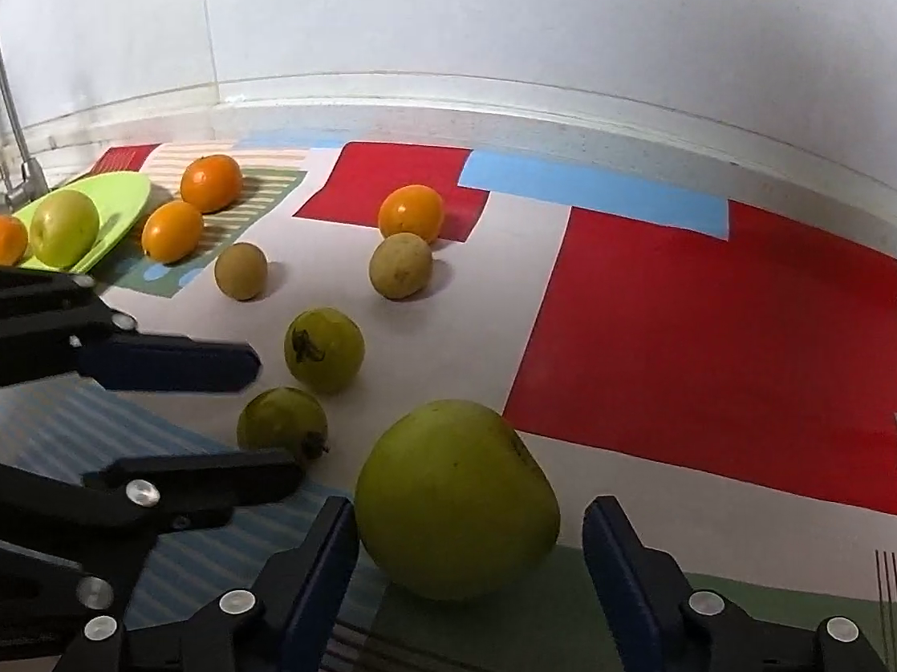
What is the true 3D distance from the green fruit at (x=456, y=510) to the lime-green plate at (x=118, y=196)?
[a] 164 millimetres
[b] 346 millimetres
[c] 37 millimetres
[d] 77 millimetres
b

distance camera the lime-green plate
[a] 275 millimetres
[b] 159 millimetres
a

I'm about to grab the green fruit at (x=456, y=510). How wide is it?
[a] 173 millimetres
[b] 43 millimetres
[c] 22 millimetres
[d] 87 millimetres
b

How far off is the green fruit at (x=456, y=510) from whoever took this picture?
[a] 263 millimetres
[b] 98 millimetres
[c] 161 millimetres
b

